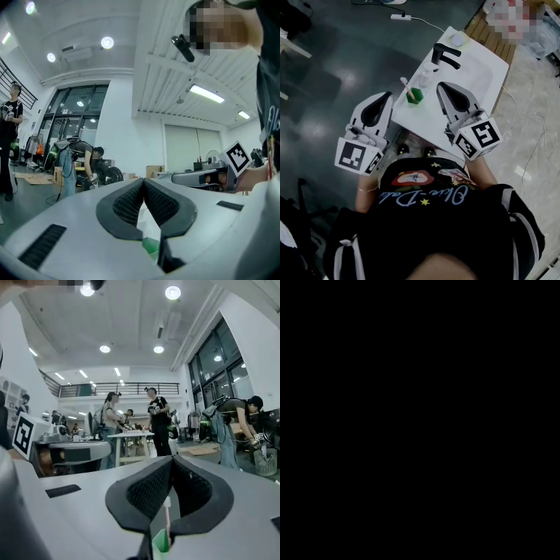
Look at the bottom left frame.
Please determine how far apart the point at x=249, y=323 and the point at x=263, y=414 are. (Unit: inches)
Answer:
Estimated: 92.4in.
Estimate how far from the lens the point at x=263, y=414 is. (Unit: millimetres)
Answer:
About 846mm from the camera.
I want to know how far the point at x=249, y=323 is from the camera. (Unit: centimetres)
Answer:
93.1cm or so.
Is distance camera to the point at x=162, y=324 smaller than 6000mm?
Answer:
yes
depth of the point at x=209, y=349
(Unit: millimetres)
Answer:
Around 3215mm.
